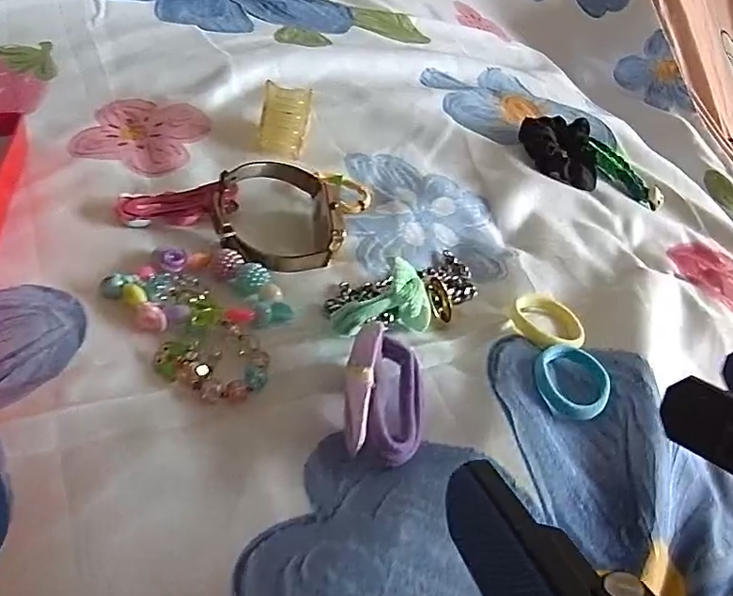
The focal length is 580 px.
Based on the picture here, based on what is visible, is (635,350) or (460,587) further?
(635,350)

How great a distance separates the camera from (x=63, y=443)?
6.43 inches

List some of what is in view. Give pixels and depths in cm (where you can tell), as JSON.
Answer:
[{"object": "blue ring", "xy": [572, 383]}, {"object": "purple hair tie", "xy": [383, 402]}, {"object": "gold watch", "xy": [279, 222], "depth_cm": 28.0}, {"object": "yellow ring", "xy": [547, 319]}]

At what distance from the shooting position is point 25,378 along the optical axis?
0.176 m

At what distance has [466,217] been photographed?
1.065ft

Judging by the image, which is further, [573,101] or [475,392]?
[573,101]

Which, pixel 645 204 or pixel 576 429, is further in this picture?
pixel 645 204

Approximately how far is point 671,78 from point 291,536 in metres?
0.757

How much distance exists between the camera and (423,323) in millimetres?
242

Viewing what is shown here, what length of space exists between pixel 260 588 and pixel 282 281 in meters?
0.139

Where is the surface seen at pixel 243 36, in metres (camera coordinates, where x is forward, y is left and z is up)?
(0.419, 0.088, 0.208)

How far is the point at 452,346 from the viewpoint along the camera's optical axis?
24.4 centimetres

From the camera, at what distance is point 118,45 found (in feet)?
1.192

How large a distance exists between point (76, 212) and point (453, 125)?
252 millimetres

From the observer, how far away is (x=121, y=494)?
15.6cm

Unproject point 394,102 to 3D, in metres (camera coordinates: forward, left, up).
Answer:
(0.382, -0.023, 0.132)

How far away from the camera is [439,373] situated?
8.95 inches

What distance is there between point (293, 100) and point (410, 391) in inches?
7.31
